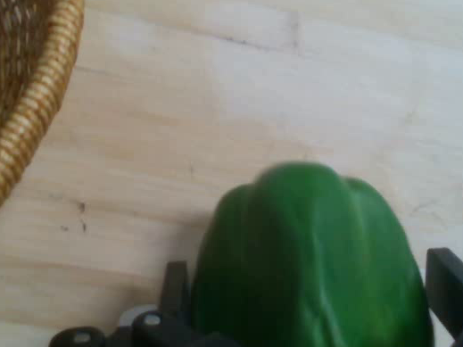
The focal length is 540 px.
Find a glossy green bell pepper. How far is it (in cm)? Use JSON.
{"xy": [307, 272], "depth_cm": 14.1}
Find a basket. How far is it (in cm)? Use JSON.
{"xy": [0, 35], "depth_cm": 23.0}
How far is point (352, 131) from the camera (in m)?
0.257
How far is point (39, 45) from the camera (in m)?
0.164
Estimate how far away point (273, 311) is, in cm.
14.4
